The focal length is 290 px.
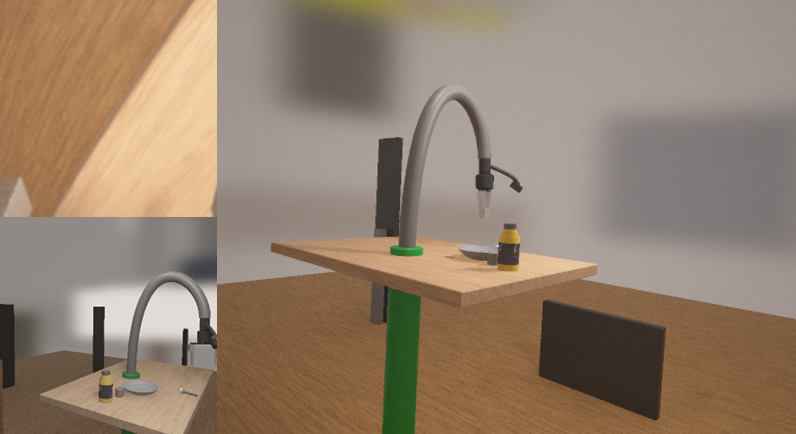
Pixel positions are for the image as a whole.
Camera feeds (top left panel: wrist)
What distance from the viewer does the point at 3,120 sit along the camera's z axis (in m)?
1.360

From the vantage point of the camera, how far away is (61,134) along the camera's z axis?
4.472 ft

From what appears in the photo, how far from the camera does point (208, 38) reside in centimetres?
19.1

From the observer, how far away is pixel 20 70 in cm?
123.1
